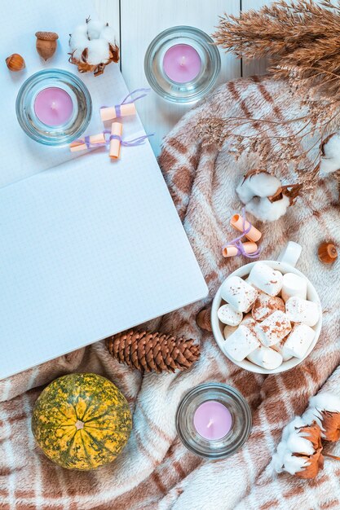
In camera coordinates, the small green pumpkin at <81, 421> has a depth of 93.4 centimeters.
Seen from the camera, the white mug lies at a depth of 96.8 centimeters.
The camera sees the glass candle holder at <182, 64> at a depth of 99.8 centimeters.
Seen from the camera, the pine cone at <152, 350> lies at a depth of 96.5 centimeters.
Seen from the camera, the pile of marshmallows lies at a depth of 95.8 centimeters.
